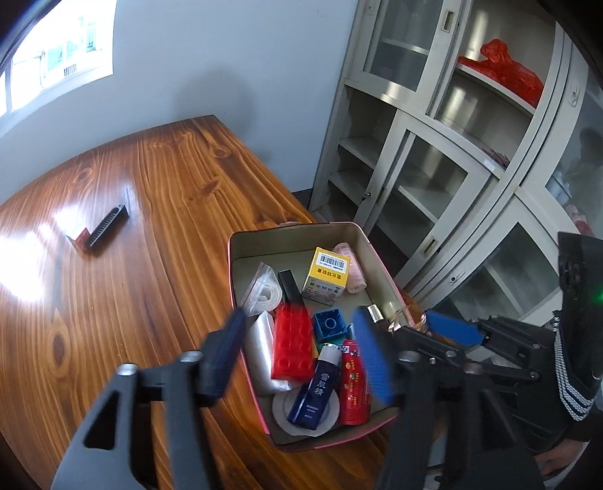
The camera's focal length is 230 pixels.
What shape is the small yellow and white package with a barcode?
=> Box-shaped
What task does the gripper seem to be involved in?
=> Picking or sorting small items
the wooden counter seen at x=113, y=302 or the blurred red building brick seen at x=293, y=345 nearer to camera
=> The blurred red building brick.
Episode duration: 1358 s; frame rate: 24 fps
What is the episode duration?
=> 1358 s
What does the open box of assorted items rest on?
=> A wooden table
